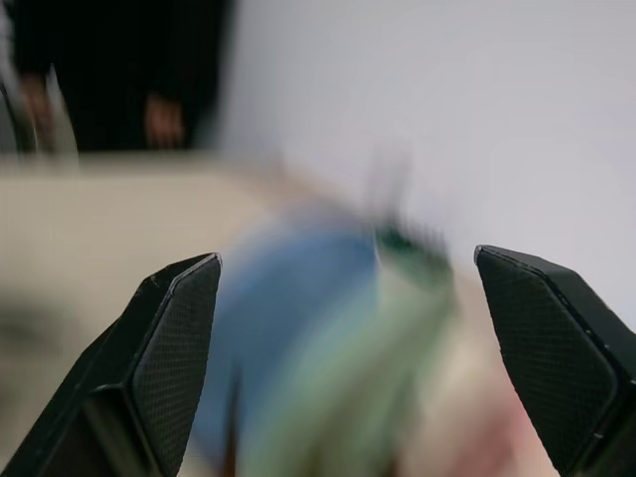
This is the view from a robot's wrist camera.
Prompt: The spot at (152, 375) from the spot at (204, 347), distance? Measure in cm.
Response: About 2.8 centimetres, straight-line.

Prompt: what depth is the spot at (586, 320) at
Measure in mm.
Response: Somewhere near 65 millimetres.

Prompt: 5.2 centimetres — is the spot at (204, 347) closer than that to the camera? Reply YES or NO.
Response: NO

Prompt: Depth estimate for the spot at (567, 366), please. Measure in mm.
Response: Close to 68 millimetres.

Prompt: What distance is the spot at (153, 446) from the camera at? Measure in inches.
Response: Looks like 2.5 inches.

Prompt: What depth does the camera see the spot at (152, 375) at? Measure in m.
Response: That's 0.062 metres.

